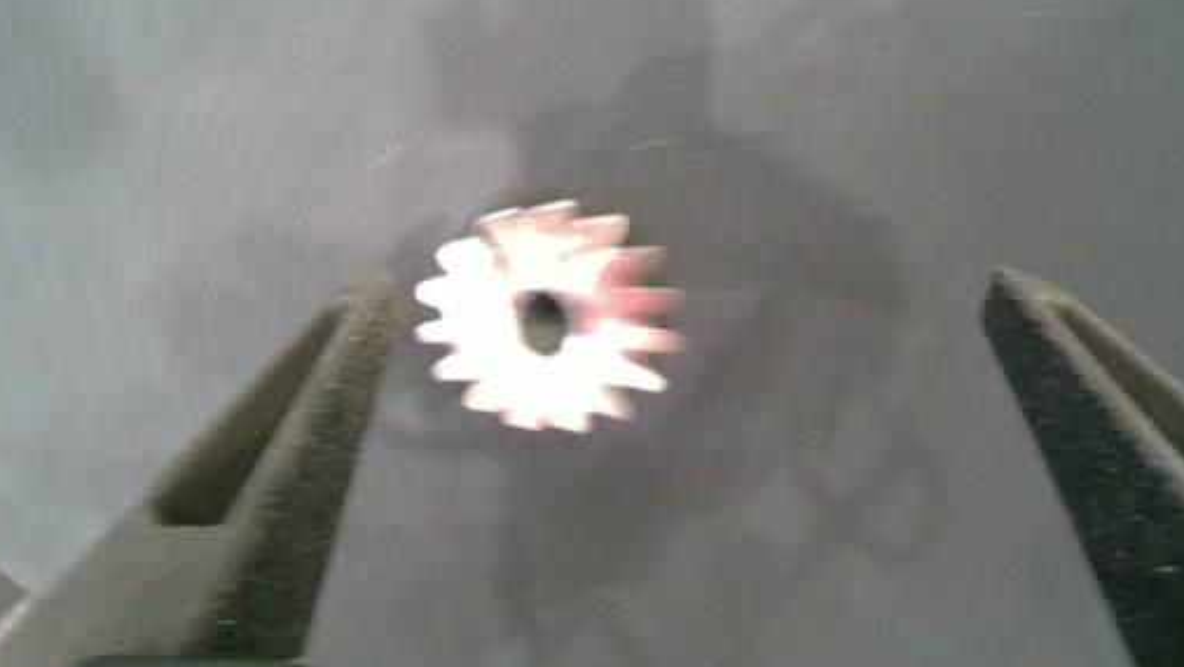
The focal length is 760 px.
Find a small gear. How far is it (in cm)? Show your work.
Position in the image: (546, 305)
Endpoints: (441, 317), (656, 317)
Size in the image = 656 − 441 = 215 px
True size ≈ 4.4 cm
Depth = focal length × true size / size in the image = 760 × 4.4 / 215 = 15.6 cm
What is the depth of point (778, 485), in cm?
20.0
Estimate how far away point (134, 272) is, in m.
0.177
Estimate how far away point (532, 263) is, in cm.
14.6
